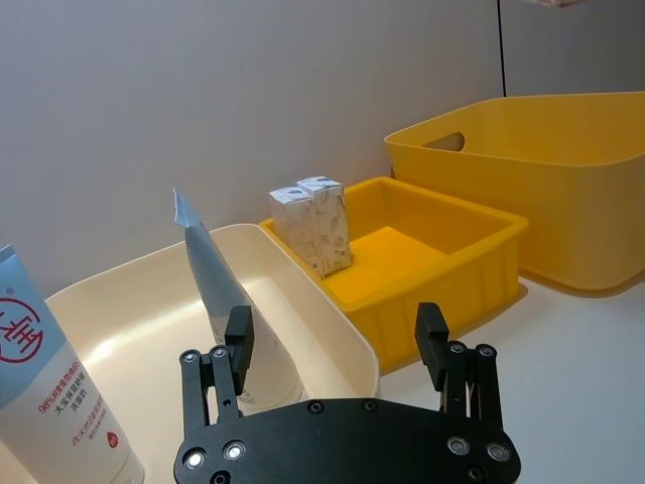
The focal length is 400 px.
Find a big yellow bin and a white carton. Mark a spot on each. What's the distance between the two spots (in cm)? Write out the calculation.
Big yellow bin: pixel (494, 158), depth ~ 33.2 cm
White carton: pixel (292, 204), depth ~ 40.7 cm
Offset in the image plane ~ 17.7 cm
Depth offset = 40.7 - 33.2 = 7.5 cm
Distance = sqrt(offset in the image plane**2 + depth offset**2) = sqrt(17.7**2 + 7.5**2) = 19.2 cm
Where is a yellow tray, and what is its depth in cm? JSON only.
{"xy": [424, 244], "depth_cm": 46.7}
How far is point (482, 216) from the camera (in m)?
0.355
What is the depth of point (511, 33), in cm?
54.5
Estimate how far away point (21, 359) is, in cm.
21.4
